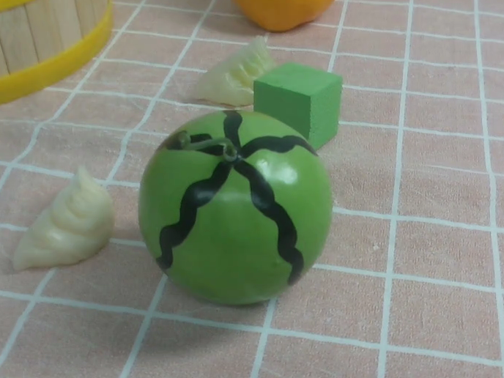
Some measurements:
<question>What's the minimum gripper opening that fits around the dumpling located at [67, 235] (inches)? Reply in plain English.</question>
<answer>The width across the dumpling located at [67, 235] works out to 1 in.</answer>
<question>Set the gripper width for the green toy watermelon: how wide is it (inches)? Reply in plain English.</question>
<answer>The green toy watermelon is roughly 3 in across.</answer>
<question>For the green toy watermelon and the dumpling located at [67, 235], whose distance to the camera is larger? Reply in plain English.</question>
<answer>Comparing how far the green toy watermelon and the dumpling located at [67, 235] are from the camera, the farther is the dumpling.</answer>
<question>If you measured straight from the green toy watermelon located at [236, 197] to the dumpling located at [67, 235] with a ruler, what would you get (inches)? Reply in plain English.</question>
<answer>The dumpling located at [67, 235] lies at a distance from the green toy watermelon located at [236, 197] of about 4 in.</answer>
